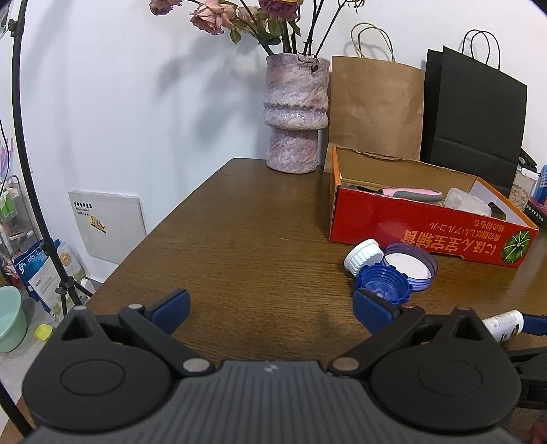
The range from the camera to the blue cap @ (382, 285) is 218mm.
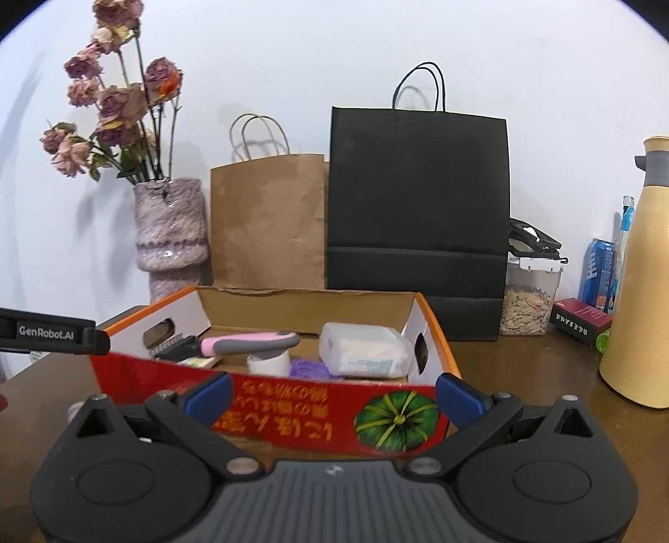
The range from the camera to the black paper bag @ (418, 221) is 398mm.
